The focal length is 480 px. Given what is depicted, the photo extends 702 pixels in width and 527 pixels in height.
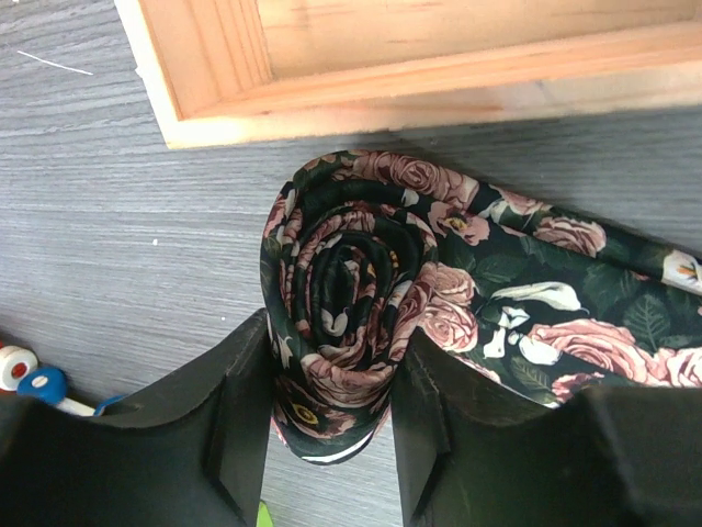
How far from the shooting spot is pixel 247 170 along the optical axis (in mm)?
170

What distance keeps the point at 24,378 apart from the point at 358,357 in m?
0.28

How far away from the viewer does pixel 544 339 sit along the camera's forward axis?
148 mm

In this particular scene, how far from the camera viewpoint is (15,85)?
0.19m

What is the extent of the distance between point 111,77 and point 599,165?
165 mm

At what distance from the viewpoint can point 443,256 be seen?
0.15m

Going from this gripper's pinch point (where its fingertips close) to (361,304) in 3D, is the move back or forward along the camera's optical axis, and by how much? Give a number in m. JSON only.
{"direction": "back", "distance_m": 0.021}

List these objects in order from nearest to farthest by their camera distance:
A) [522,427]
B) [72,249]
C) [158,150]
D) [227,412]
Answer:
[522,427]
[227,412]
[158,150]
[72,249]

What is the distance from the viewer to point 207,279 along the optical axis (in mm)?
207

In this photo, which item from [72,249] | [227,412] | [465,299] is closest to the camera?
[227,412]

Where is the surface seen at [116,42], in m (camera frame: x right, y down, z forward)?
(-0.082, -0.077, 0.162)

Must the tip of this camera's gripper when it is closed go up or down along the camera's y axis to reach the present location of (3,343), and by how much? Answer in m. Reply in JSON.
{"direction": "down", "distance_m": 0.034}

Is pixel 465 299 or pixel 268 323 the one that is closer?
pixel 268 323

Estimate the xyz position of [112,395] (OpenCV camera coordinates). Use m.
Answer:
(-0.153, 0.085, 0.298)

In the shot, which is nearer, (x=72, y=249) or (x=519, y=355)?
(x=519, y=355)

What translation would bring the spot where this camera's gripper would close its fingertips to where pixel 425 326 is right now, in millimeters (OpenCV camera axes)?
(31, 2, 10)

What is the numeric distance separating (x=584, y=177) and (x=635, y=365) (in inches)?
2.29

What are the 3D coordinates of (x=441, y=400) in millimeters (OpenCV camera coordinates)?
(15, 23, 81)

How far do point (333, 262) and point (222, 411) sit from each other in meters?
0.06

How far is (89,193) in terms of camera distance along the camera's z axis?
0.21m

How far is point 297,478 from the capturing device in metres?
0.27

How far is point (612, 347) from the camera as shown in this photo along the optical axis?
141 mm

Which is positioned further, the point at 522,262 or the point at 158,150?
the point at 158,150

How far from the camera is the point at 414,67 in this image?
0.376 ft

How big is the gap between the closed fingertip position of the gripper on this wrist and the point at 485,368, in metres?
0.06

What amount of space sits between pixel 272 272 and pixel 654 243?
104mm

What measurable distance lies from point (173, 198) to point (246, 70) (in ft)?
0.25
